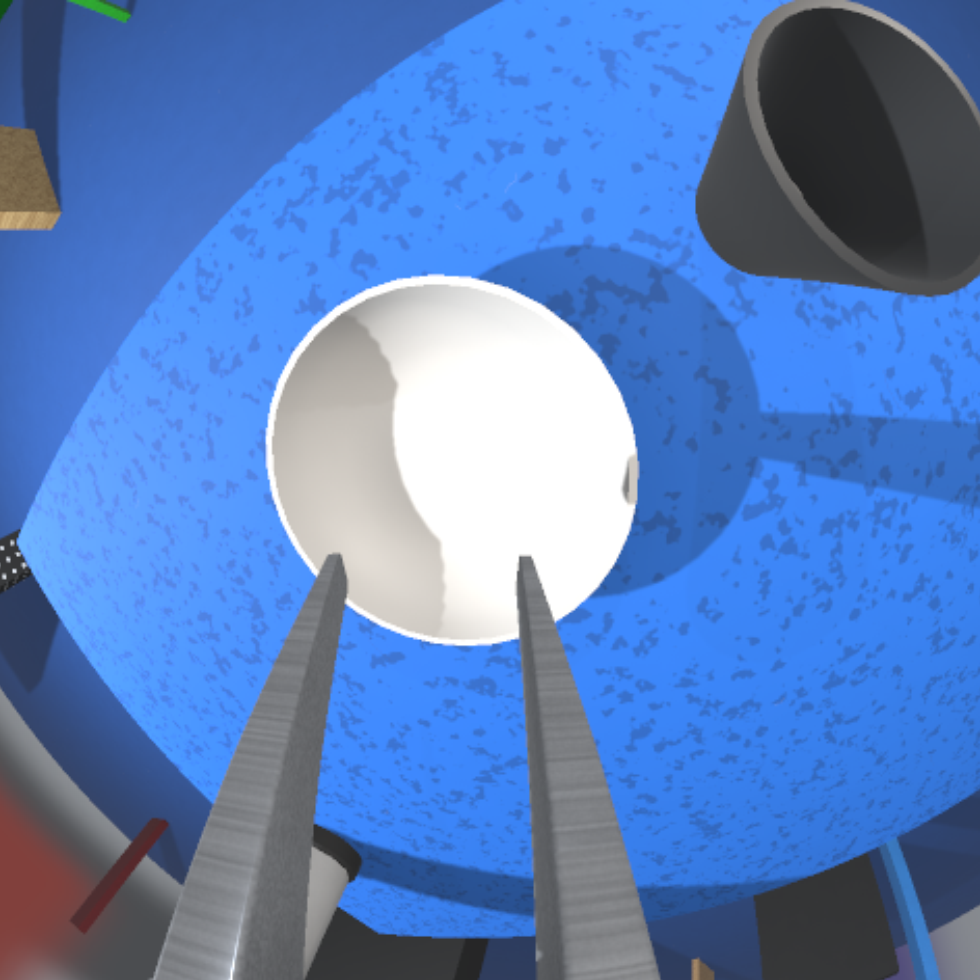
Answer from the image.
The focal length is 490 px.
jaw tip to the cup distance: 18.6 cm
the bowl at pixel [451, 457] sideways distance from gripper: 0.4 cm to the right
the bowl offset from the fingertips along pointing direction: 7.1 cm
tool tip to the spot at pixel [304, 545]: 8.4 cm
